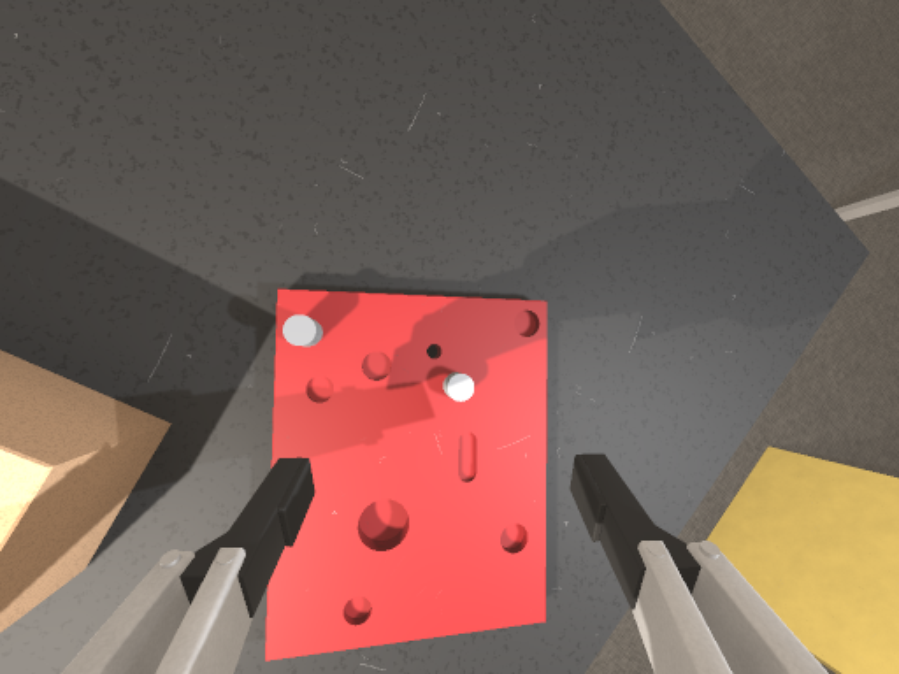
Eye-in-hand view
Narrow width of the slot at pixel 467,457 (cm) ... 1.1 cm
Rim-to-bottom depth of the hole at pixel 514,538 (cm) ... 0.6 cm
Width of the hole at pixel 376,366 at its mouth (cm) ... 1.6 cm
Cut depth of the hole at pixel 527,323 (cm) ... 0.6 cm
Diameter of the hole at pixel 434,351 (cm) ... 0.9 cm
